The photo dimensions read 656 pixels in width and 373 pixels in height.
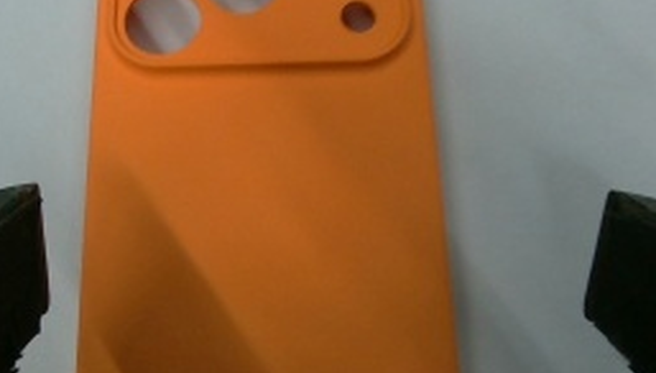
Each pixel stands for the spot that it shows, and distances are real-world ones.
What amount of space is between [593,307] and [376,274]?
0.122ft

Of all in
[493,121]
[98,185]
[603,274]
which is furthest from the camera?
[493,121]

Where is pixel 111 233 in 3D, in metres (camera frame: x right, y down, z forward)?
(-0.044, 0.010, 0.110)

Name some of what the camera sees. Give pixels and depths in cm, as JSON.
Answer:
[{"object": "orange case", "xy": [269, 210], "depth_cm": 11.3}]

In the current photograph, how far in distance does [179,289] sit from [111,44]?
0.183 ft

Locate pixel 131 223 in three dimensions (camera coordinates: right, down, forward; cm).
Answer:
(-4.0, 0.8, 11.0)

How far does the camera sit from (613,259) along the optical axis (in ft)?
0.288

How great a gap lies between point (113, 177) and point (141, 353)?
0.036 metres

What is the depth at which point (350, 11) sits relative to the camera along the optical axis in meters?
0.125

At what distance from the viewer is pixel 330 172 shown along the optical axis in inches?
4.53

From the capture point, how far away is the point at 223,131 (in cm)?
11.5

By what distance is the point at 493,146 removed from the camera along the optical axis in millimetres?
133

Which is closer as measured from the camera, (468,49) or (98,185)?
(98,185)

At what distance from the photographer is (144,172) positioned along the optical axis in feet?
0.369

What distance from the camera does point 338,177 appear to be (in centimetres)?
11.5

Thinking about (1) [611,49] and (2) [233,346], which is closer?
(2) [233,346]

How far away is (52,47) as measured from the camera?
0.129m

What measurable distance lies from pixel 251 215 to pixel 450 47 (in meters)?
0.065
